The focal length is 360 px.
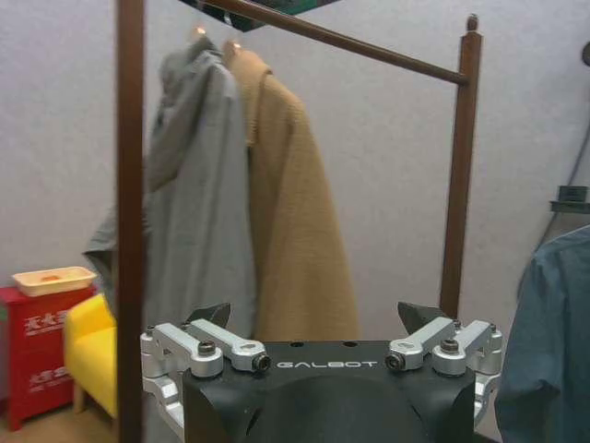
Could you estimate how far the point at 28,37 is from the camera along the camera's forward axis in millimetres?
1635

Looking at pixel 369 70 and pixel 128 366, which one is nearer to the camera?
pixel 128 366

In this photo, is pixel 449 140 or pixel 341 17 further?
pixel 341 17

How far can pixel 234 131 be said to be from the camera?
392 millimetres

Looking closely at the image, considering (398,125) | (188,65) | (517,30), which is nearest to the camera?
(188,65)

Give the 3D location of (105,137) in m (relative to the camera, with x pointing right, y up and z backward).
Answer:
(-0.977, 0.461, -1.847)

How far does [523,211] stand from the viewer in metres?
1.50

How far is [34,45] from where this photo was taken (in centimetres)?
165.0

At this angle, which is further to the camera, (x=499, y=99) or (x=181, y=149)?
(x=499, y=99)

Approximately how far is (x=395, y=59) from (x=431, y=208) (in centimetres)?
111.2

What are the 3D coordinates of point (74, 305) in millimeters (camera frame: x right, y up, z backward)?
(-1031, -365, -1672)

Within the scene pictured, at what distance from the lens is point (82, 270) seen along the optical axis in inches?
70.35

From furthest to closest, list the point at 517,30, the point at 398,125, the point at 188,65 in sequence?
the point at 398,125 > the point at 517,30 > the point at 188,65

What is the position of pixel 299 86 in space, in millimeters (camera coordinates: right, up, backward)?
(16, 858, -2210)

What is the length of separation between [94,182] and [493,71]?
1.95m

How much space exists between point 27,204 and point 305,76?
162.2 centimetres

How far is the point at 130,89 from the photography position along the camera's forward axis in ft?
1.23

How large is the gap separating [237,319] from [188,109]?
0.25 m

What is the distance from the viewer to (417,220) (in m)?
1.78

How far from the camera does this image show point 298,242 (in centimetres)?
38.9

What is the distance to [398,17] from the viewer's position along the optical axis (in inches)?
70.85

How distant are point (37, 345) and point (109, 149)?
0.98 m

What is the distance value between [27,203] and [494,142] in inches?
84.28
